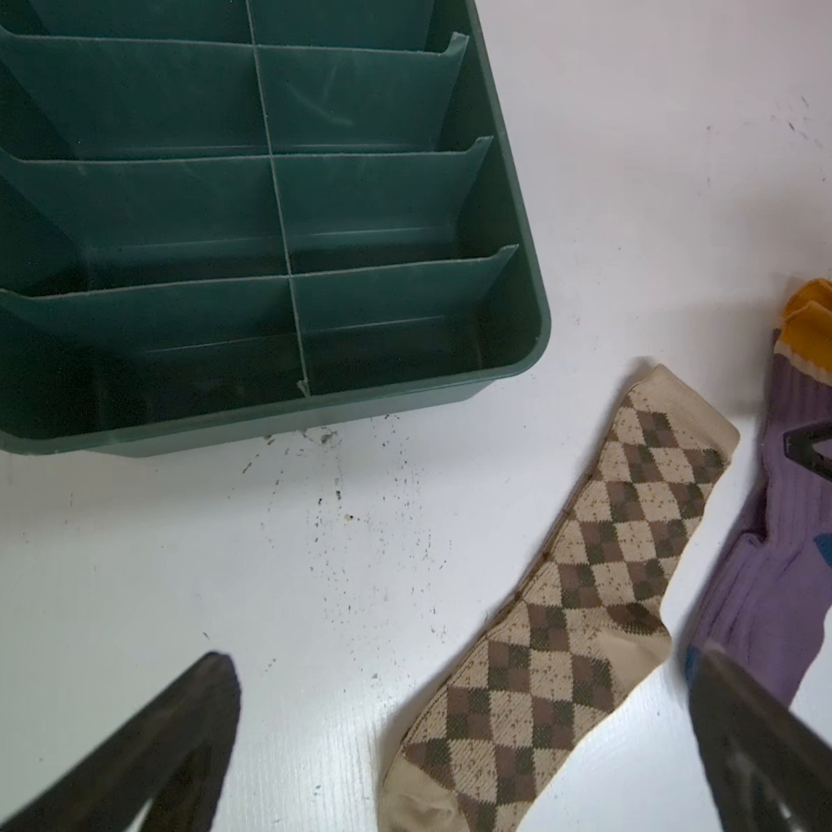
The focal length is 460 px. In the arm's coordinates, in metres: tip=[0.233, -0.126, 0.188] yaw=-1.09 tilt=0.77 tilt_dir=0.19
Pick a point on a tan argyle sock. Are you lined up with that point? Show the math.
Tan argyle sock: pixel (575, 639)
Where the gripper would land if lowered straight down: (376, 599)
Gap right in the image ≈ 0.115 m
Gap up in the image ≈ -0.024 m
Image right, in the arm's axes = (cos(yaw), sin(yaw)) = (cos(-1.09), sin(-1.09)) = (0.462, -0.887)
Image up, in the arm's axes = (-sin(yaw), cos(yaw)) = (0.887, 0.462)
Move = gap right × image right + gap up × image up = 0.115 × (0.462, -0.887) + (-0.024) × (0.887, 0.462) = (0.032, -0.113) m
Goal = tip + move = (0.233, -0.126) + (0.032, -0.113) = (0.265, -0.239) m
Distance to move = √(0.032² + (-0.113)²) = 0.117 m
Lined up (within 0.02 m)? 0.117 ≥ 0.02, so no
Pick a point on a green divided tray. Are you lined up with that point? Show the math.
Green divided tray: pixel (234, 220)
Where the gripper would land if lowered straight down: (376, 599)
Gap right in the image ≈ -0.091 m
Gap up in the image ≈ 0.192 m
Image right, in the arm's axes = (cos(yaw), sin(yaw)) = (cos(-1.09), sin(-1.09)) = (0.462, -0.887)
Image up, in the arm's axes = (-sin(yaw), cos(yaw)) = (0.887, 0.462)
Move = gap right × image right + gap up × image up = -0.091 × (0.462, -0.887) + 0.192 × (0.887, 0.462) = (0.128, 0.169) m
Goal = tip + move = (0.233, -0.126) + (0.128, 0.169) = (0.361, 0.043) m
Distance to move = √(0.128² + 0.169²) = 0.212 m
Lined up (within 0.02 m)? 0.212 ≥ 0.02, so no
